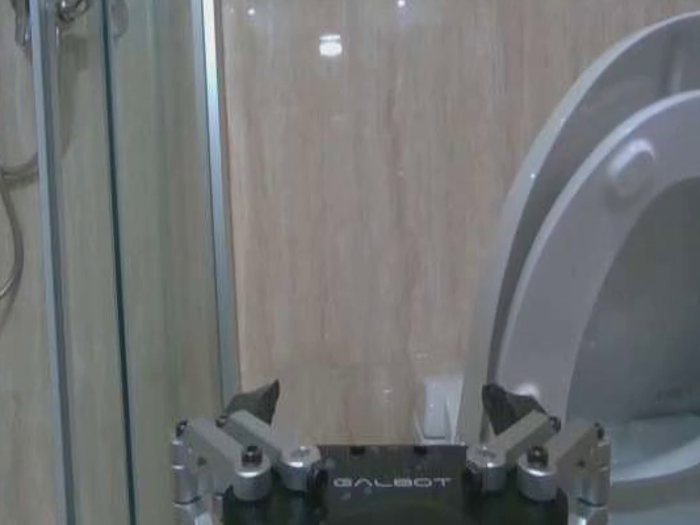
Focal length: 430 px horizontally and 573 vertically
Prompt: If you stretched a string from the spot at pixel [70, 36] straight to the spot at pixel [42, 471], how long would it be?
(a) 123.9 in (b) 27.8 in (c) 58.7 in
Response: (b) 27.8 in

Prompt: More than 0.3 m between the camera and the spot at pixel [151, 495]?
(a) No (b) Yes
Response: (b) Yes

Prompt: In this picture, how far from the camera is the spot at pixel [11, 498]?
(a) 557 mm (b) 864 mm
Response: (b) 864 mm

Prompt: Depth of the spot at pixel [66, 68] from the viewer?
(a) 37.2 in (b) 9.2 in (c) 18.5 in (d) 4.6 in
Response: (c) 18.5 in

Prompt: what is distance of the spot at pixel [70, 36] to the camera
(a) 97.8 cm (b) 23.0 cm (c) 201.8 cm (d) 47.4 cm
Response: (d) 47.4 cm

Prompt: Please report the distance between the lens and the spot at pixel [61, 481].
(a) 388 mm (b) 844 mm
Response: (a) 388 mm

